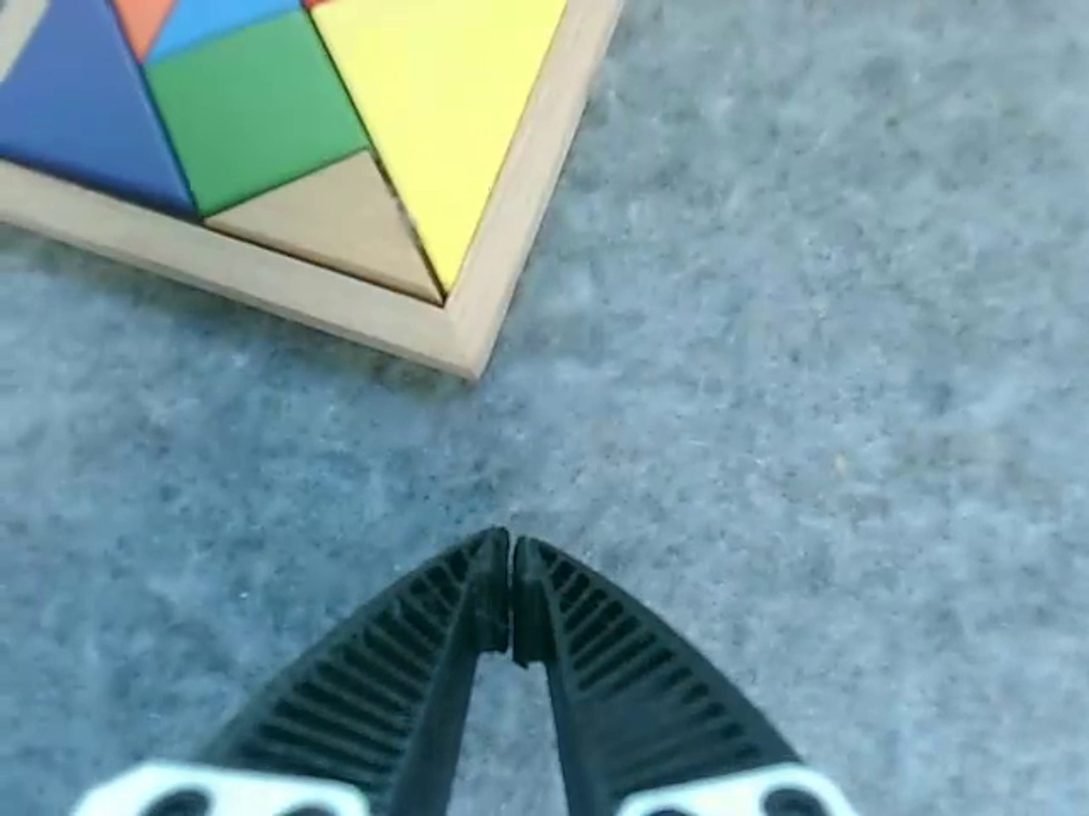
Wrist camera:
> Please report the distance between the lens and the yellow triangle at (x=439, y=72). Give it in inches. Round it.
6
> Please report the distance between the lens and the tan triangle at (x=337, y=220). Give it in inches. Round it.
6
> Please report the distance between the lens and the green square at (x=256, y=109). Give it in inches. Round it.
6
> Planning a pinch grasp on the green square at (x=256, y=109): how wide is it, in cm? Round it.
3
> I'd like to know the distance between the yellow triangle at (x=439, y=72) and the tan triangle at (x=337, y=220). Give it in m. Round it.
0.04
